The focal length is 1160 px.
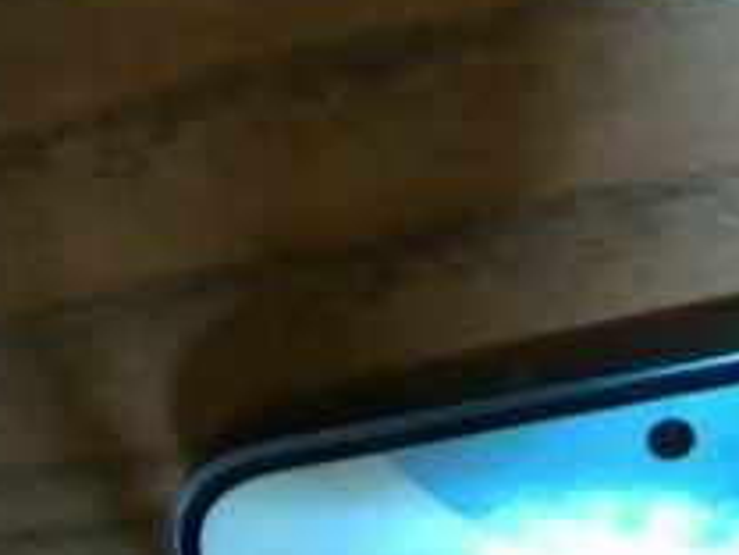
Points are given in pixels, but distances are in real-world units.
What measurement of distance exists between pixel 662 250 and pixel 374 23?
26 millimetres

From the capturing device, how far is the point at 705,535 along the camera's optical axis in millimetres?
83

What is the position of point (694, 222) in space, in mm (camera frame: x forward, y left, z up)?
(84, -24, 4)

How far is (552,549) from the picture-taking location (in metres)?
0.086

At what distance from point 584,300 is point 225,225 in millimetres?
27

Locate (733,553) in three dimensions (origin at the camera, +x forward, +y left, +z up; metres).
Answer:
(0.084, -0.028, -0.021)

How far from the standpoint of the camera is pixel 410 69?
82 millimetres

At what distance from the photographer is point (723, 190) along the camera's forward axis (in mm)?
83

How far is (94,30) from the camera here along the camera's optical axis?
85 millimetres

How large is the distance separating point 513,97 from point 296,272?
0.069 ft

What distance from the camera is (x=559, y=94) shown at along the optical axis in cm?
8.1

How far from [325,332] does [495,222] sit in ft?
0.052

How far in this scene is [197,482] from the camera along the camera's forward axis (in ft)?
0.301

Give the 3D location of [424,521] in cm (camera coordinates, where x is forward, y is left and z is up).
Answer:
(8.7, -0.4, -1.8)

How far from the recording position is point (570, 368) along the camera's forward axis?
0.279 ft

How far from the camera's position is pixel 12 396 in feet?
0.318

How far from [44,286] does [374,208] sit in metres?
0.026
